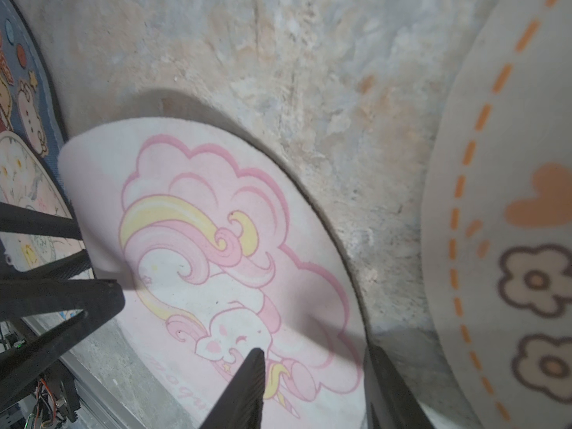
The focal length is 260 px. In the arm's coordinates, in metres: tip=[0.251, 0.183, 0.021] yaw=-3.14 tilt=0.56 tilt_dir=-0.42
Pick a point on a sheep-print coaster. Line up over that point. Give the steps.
Sheep-print coaster: at (560, 209)
Spot straight below the gripper: (329, 338)
Gap right in the picture ≈ 0.059 m
Gap up in the picture ≈ 0.057 m
Picture right, in the arm's axes = (cos(yaw), sin(yaw)) = (cos(-3.14), sin(-3.14)) = (-1.000, -0.002)
Picture up, in the arm's axes = (-sin(yaw), cos(yaw)) = (0.002, -1.000)
Move = gap right × picture right + gap up × picture up = 0.059 × (-1.000, -0.002) + 0.057 × (0.002, -1.000) = (-0.059, -0.057) m
Target = tip + move = (0.251, 0.183) + (-0.059, -0.057) = (0.192, 0.126) m
Length of the move = √((-0.059)² + (-0.057)²) = 0.082 m
Lined up before moving (within 0.02 m)? 0.082 ≥ 0.02, so no
